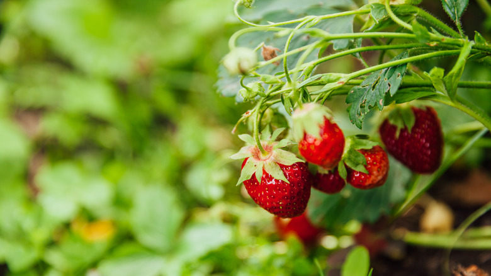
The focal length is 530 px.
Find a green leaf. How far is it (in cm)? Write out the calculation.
Location: (280, 40)
Opposite edges: (216, 83), (350, 0)
Size in the image = sqrt((350 - 216)^2 + (83 - 0)^2) = 158 px
Physical size ≈ 7.8 cm
Distance from the camera = focal length * physical size / size in the image = 530 * 7.8 / 158 = 26.2 cm
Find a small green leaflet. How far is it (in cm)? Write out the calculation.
Location: (374, 91)
Opposite edges: (349, 118), (408, 53)
Size in the image = sqrt((408 - 349)^2 + (118 - 53)^2) = 88 px
Physical size ≈ 3.3 cm
Distance from the camera = focal length * physical size / size in the image = 530 * 3.3 / 88 = 19.9 cm
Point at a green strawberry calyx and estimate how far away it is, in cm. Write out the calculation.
Location: (265, 159)
Opposite edges: (230, 157), (293, 153)
Size in the image = sqrt((293 - 230)^2 + (157 - 153)^2) = 63 px
Physical size ≈ 2.5 cm
Distance from the camera = focal length * physical size / size in the image = 530 * 2.5 / 63 = 21.0 cm
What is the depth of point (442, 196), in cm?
37.3
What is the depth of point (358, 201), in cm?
29.6
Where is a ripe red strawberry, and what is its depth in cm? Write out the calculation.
Location: (274, 176)
Opposite edges: (243, 134), (301, 213)
Size in the image = sqrt((301 - 243)^2 + (213 - 134)^2) = 98 px
Physical size ≈ 4.0 cm
Distance from the camera = focal length * physical size / size in the image = 530 * 4.0 / 98 = 21.6 cm
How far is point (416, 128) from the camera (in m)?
0.240
